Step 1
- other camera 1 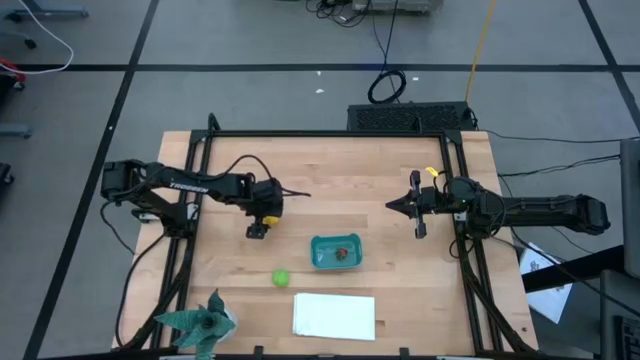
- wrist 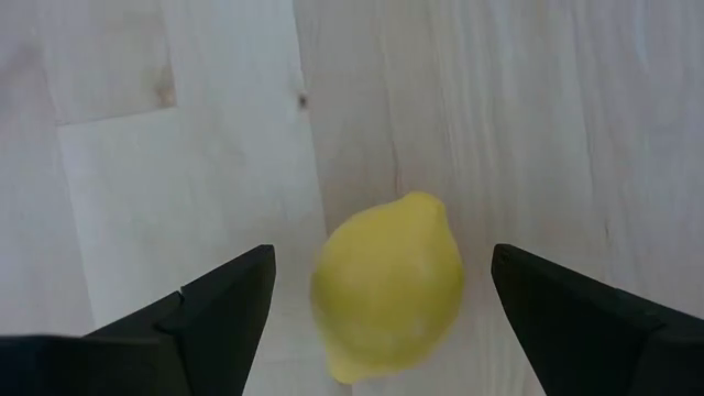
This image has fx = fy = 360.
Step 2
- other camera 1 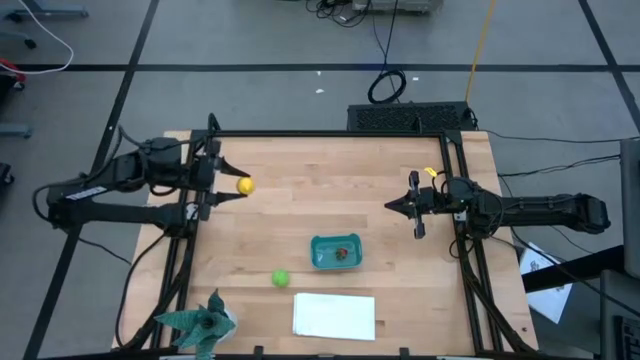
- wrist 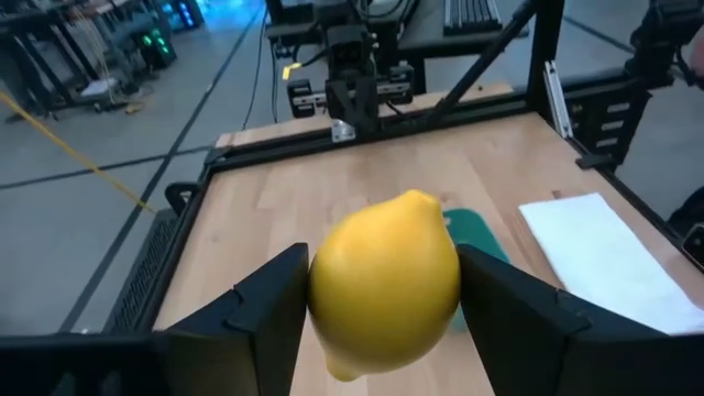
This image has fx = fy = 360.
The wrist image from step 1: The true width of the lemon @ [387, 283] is 4.2 cm.
